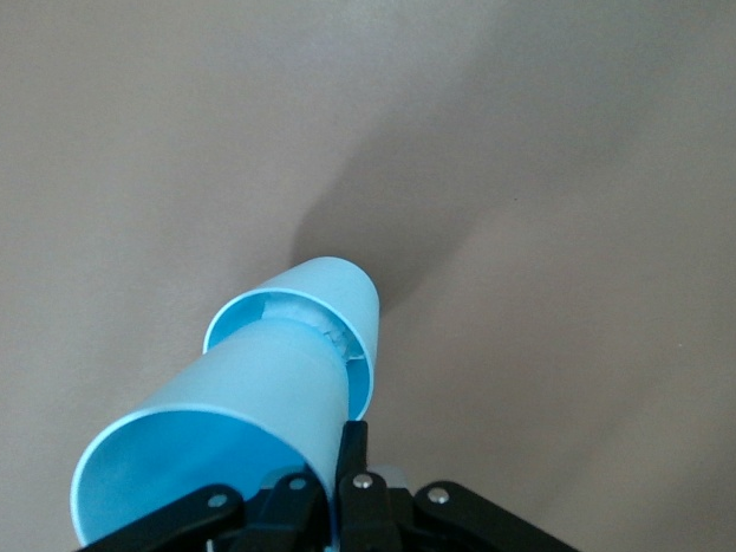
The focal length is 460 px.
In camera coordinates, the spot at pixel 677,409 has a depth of 30.1 cm.
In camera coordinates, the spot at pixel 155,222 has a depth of 26.4 cm.
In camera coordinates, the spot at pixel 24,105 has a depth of 24.3 cm.
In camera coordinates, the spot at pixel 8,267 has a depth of 27.0 cm.
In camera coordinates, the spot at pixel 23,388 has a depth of 29.7 cm.
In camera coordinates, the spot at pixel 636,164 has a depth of 25.3 cm.
